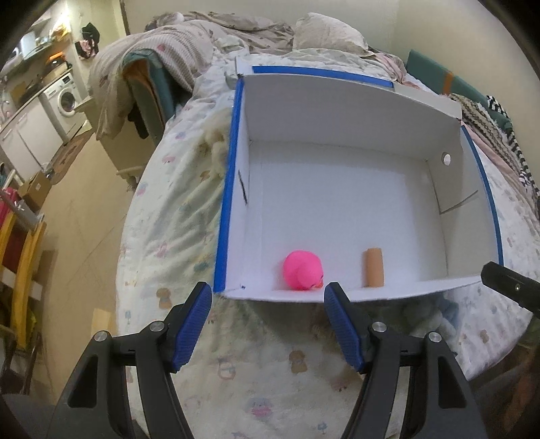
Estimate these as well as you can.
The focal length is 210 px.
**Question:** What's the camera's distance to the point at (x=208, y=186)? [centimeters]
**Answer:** 30.8 cm.

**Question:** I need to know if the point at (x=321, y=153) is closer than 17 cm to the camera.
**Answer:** No.

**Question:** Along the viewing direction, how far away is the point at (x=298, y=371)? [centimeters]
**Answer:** 18.6 cm.

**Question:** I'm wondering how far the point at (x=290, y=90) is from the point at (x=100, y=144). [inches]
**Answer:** 74.2 in.

